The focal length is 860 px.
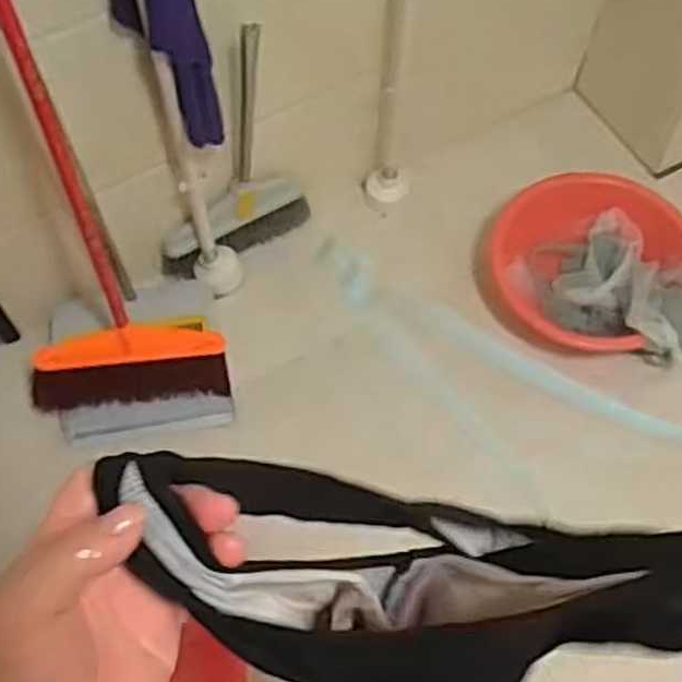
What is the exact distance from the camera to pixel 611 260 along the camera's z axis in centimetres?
156.4

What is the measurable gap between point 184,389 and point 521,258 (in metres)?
0.662

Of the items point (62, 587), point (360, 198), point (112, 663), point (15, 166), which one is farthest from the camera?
point (360, 198)

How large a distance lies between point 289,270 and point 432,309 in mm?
266

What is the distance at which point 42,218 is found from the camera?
1324 mm

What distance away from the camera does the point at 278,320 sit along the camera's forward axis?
1523 mm

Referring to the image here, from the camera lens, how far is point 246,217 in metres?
1.562

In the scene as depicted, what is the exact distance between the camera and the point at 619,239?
5.176 feet

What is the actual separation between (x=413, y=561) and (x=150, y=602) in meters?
0.151

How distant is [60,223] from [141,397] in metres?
0.312

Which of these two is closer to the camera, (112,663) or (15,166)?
(112,663)

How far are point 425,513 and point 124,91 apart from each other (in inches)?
44.25

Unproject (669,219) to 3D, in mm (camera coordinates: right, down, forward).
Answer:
(572, -207, 1549)

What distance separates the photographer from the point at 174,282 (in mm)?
1567

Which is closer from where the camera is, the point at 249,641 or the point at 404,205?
the point at 249,641

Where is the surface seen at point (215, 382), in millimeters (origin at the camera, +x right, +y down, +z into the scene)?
(-217, 74, 1468)

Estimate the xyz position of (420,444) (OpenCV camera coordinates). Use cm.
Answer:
(13.5, 18.1, 147.1)

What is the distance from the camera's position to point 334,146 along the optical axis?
1.629 m

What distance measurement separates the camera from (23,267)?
4.559 ft

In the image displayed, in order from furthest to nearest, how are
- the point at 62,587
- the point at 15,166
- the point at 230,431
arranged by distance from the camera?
the point at 230,431
the point at 15,166
the point at 62,587

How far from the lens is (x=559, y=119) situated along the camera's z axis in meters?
1.821

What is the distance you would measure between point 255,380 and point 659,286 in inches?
27.67

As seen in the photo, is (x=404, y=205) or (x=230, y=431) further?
(x=404, y=205)
